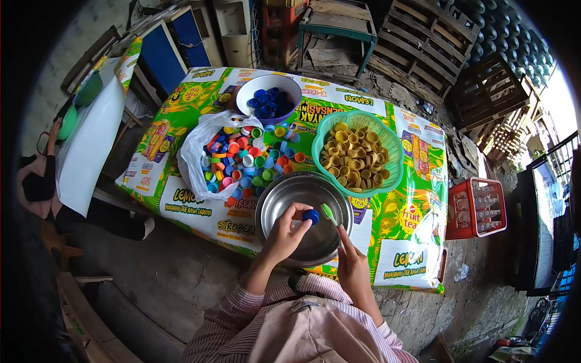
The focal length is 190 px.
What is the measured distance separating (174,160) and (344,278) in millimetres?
634

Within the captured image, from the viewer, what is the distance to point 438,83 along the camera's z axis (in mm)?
1503

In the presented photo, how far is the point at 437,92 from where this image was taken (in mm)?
1567

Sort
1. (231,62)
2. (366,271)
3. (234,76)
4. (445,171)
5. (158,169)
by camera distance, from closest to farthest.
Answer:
(366,271)
(158,169)
(445,171)
(234,76)
(231,62)

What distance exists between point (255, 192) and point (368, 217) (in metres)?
0.328

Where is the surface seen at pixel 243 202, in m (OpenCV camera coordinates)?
(-0.160, 0.031, 0.506)

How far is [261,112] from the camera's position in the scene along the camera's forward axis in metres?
0.564

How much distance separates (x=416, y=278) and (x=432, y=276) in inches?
2.97

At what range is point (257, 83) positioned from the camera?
0.559 meters

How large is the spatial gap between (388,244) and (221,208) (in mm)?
490

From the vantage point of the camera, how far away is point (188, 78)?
65.3 cm

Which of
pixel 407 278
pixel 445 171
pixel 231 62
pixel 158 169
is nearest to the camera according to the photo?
pixel 407 278

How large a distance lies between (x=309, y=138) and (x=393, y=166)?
271 mm

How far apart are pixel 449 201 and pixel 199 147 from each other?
3.515 ft

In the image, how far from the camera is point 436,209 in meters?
0.524

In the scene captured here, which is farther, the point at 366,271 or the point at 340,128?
the point at 340,128

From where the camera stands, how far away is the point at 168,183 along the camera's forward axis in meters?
0.508

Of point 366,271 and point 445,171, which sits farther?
point 445,171

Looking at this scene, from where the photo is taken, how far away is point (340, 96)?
628 millimetres

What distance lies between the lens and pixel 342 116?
50.9 cm

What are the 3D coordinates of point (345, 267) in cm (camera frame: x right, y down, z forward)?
(8.5, 14.5, 32.2)

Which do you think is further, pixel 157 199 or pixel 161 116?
pixel 161 116

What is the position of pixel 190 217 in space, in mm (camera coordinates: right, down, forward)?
(-330, 80, 485)
